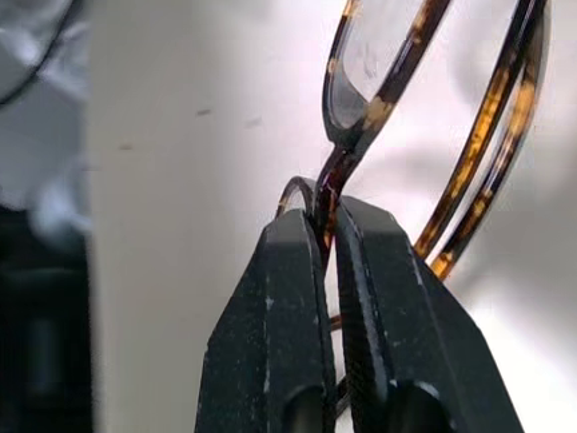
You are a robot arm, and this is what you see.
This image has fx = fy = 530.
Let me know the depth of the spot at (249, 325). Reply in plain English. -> Looking through the camera, the spot at (249, 325) is about 0.068 m away.
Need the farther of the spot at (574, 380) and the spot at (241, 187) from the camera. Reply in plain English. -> Between the spot at (574, 380) and the spot at (241, 187), the object deeper in the scene is the spot at (241, 187).
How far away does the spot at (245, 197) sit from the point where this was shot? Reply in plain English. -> The depth of the spot at (245, 197) is 0.182 m.
